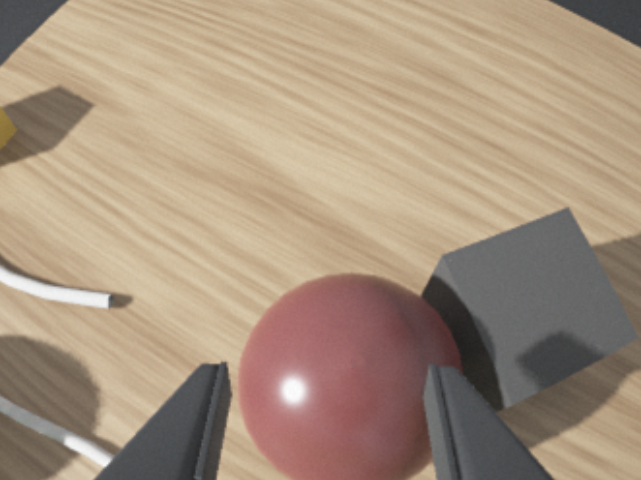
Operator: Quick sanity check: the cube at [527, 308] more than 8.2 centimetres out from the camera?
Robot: yes
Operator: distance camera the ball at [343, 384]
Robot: 13.5 centimetres
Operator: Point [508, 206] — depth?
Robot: 23.9 centimetres
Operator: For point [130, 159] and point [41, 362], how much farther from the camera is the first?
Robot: 4.2 centimetres
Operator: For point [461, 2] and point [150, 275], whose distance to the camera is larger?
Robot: point [461, 2]
